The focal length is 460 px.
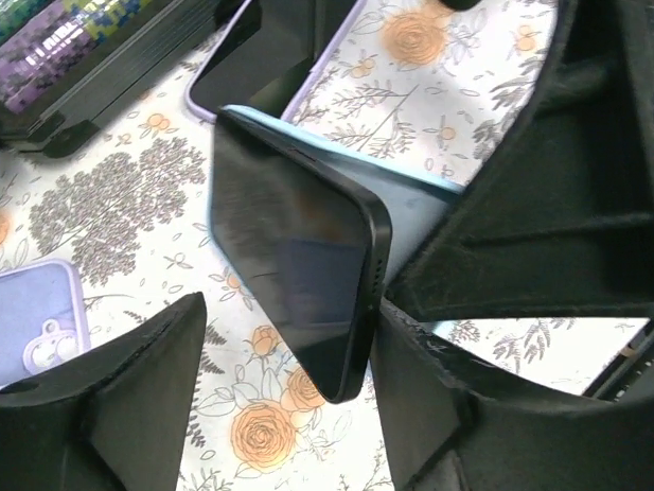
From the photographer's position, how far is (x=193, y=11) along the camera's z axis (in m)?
0.299

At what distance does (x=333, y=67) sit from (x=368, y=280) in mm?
248

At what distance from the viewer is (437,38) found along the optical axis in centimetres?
33.5

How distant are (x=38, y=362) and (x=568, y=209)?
0.305 metres

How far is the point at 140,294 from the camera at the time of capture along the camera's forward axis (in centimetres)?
29.3

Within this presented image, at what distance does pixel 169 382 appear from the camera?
0.342ft

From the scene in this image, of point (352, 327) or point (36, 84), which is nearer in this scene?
point (352, 327)

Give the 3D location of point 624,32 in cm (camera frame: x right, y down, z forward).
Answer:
(7.0, -5.1, 11.5)

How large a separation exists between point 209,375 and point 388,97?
0.224m

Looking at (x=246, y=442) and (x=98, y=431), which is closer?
(x=98, y=431)

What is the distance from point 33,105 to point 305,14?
19.4 centimetres

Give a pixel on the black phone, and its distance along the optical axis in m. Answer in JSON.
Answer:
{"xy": [300, 244], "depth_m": 0.145}

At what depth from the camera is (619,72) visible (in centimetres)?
11.8

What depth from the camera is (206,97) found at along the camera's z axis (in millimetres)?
312

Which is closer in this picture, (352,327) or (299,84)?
(352,327)

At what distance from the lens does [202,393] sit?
0.915ft

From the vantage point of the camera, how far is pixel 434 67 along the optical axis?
1.083ft

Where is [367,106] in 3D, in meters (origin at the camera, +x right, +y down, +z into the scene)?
(0.027, -0.097, 0.323)
